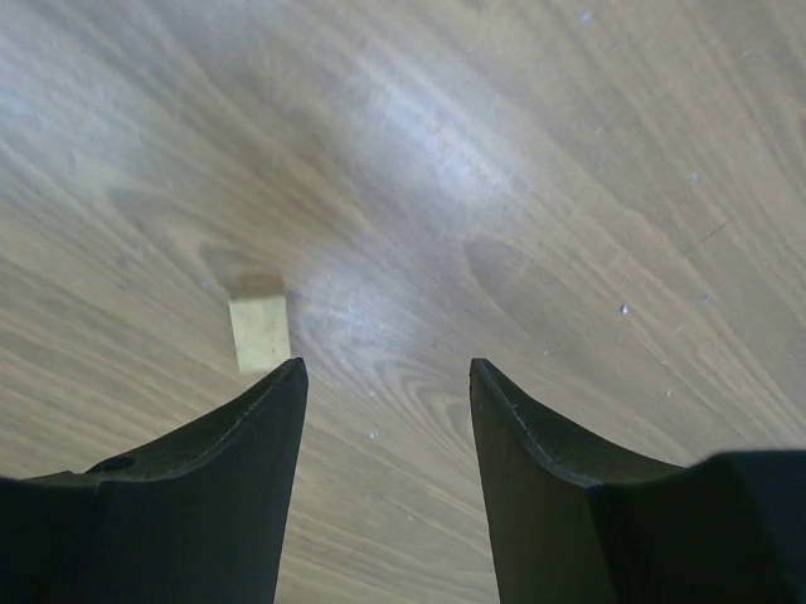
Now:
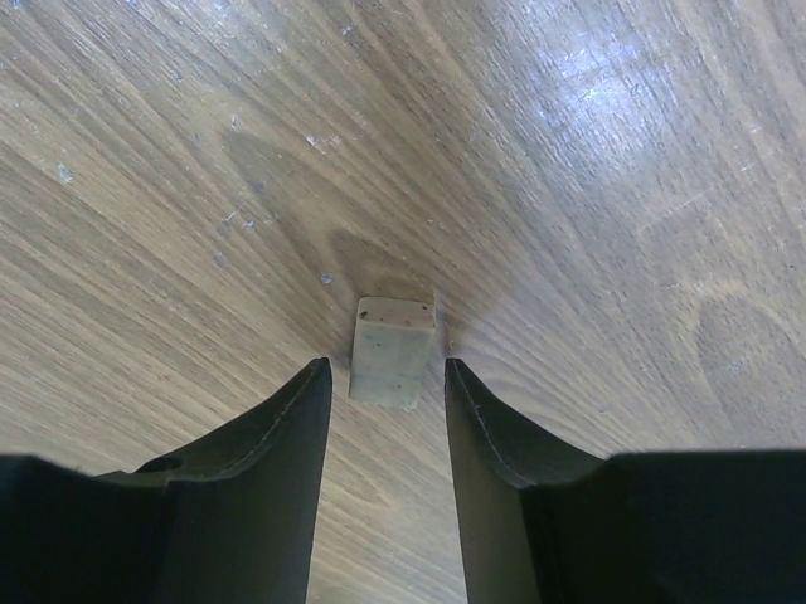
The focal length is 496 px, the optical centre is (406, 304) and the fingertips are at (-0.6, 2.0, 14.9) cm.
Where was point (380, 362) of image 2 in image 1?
[254, 334]
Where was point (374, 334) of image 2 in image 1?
[244, 312]
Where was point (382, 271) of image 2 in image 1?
[242, 269]
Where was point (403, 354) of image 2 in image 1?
[267, 321]
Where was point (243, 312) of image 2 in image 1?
[146, 324]
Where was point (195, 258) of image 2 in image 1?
[103, 288]
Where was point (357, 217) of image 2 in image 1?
[214, 232]
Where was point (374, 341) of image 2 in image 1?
[245, 318]
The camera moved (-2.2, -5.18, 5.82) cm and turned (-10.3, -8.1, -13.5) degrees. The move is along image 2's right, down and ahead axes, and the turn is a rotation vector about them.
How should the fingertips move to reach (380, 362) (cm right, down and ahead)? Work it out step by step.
Same point in image 1: (254, 334)
Lens distortion: small
With the camera's turn undone = (254, 334) rotated by (10.3, 8.1, 13.5) degrees = (334, 218)
Parallax in y = 218 - 362 = -144 px
Pixels from centre = 218 - 304 = -86 px
Depth = (focal length × move down - pixels from centre × move ahead) / parallax = (496 × (-5.18) - (-86) × 5.82) / (-144) = (-2569.28 - (-500.52)) / (-144) = -2068.76 / (-144) = 14.4 cm
Right of the camera = (x - centre x) × depth / focal length = (380 - 406) × 14.4 / 496 = -0.8 cm
Down from the camera = (y - centre y) × depth / focal length = (362 - 304) × 14.4 / 496 = 1.7 cm
From the fingertips = (right, down, depth) - fingertips = (-0.8, 1.7, 14.4) - (-0.6, 2.0, 14.9) = (-0.2, -0.3, -0.5) cm
Is that point where the fingertips would close? yes
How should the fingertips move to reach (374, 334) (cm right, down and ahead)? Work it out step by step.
Same point in image 1: (244, 312)
Lens distortion: small
With the camera's turn undone = (244, 312) rotated by (10.3, 8.1, 13.5) degrees = (329, 194)
Parallax in y = 194 - 334 = -140 px
Pixels from centre = 194 - 304 = -110 px
Depth = (focal length × move down - pixels from centre × move ahead) / parallax = (496 × (-5.18) - (-110) × 5.82) / (-140) = (-2569.28 - (-640.2)) / (-140) = -1929.08 / (-140) = 13.8 cm
Right of the camera = (x - centre x) × depth / focal length = (374 - 406) × 13.8 / 496 = -0.9 cm
Down from the camera = (y - centre y) × depth / focal length = (334 - 304) × 13.8 / 496 = 0.8 cm
From the fingertips = (right, down, depth) - fingertips = (-0.9, 0.8, 13.8) - (-0.6, 2.0, 14.9) = (-0.3, -1.2, -1.1) cm
Is that point where the fingertips would close? maybe
